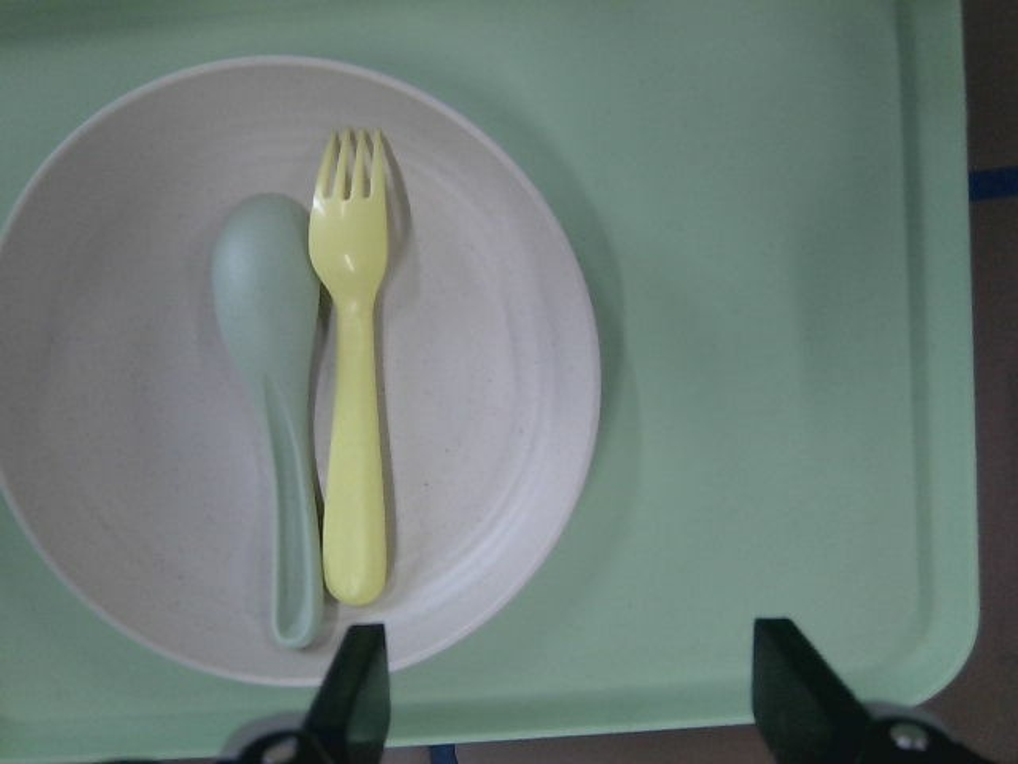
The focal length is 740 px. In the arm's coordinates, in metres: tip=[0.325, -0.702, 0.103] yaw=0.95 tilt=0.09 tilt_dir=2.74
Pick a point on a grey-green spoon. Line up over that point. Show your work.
Grey-green spoon: at (266, 290)
Where the gripper would land: (554, 542)
Error right in the image ≈ -0.094 m
Error up in the image ≈ 0.089 m
Image right, in the arm's axes = (cos(yaw), sin(yaw)) = (cos(0.95), sin(0.95)) = (0.582, 0.813)
Image up, in the arm's axes = (-sin(yaw), cos(yaw)) = (-0.813, 0.582)
Move = error right * image right + error up * image up = -0.094 * (0.582, 0.813) + 0.089 * (-0.813, 0.582) = (-0.127, -0.025) m
Target = tip + move = (0.325, -0.702) + (-0.127, -0.025) = (0.198, -0.727) m
Distance to move = sqrt((-0.127)^2 + (-0.025)^2) = 0.129 m
Lined up before moving (within 0.02 m)? 0.129 >= 0.02, so no
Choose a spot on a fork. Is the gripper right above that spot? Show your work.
Fork: at (347, 229)
Where the gripper would land: (554, 542)
Error right in the image ≈ -0.065 m
Error up in the image ≈ 0.107 m
Image right, in the arm's axes = (cos(yaw), sin(yaw)) = (cos(0.95), sin(0.95)) = (0.582, 0.813)
Image up, in the arm's axes = (-sin(yaw), cos(yaw)) = (-0.813, 0.582)
Move = error right * image right + error up * image up = -0.065 * (0.582, 0.813) + 0.107 * (-0.813, 0.582) = (-0.125, 0.009) m
Target = tip + move = (0.325, -0.702) + (-0.125, 0.009) = (0.200, -0.693) m
Distance to move = sqrt((-0.125)^2 + 0.009^2) = 0.125 m
Lined up (within 0.02 m)? 0.125 >= 0.02, so no
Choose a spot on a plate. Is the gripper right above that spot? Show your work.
Plate: at (135, 476)
Where the gripper would land: (554, 542)
Error right in the image ≈ -0.148 m
Error up in the image ≈ 0.026 m
Image right, in the arm's axes = (cos(yaw), sin(yaw)) = (cos(0.95), sin(0.95)) = (0.582, 0.813)
Image up, in the arm's axes = (-sin(yaw), cos(yaw)) = (-0.813, 0.582)
Move = error right * image right + error up * image up = -0.148 * (0.582, 0.813) + 0.026 * (-0.813, 0.582) = (-0.107, -0.105) m
Target = tip + move = (0.325, -0.702) + (-0.107, -0.105) = (0.218, -0.807) m
Distance to move = sqrt((-0.107)^2 + (-0.105)^2) = 0.150 m
Lined up (within 0.02 m)? 0.150 >= 0.02, so no
